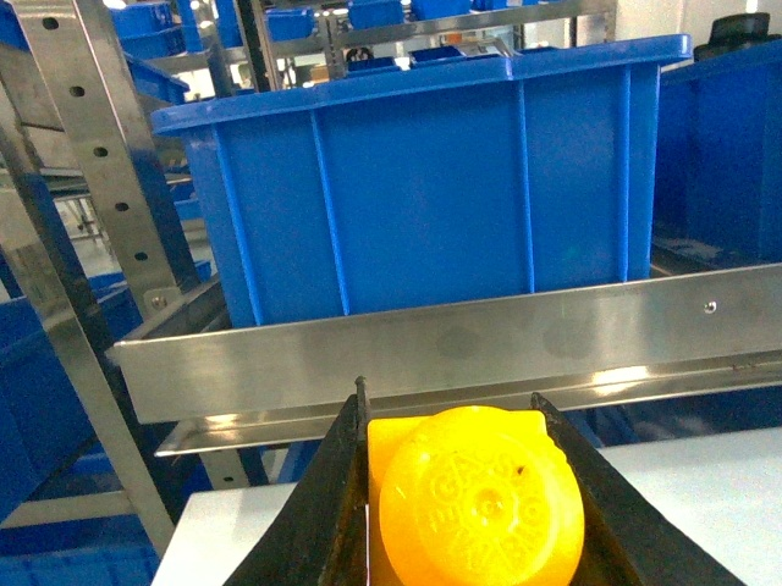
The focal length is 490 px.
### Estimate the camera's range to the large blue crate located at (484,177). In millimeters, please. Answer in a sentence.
The large blue crate located at (484,177) is at a depth of 326 mm.

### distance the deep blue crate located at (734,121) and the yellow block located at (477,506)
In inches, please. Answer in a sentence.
Measured point to point, the deep blue crate located at (734,121) and the yellow block located at (477,506) are 17.8 in apart.

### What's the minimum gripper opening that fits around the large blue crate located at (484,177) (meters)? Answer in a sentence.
From the image, the width of the large blue crate located at (484,177) is estimated at 0.155 m.

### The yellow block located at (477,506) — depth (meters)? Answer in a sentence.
The yellow block located at (477,506) has a depth from the camera of 0.064 m.

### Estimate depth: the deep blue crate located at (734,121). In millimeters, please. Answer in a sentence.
The range from the camera to the deep blue crate located at (734,121) is 391 mm.

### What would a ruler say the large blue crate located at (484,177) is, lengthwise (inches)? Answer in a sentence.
In real life, the large blue crate located at (484,177) is about 12.0 in long.

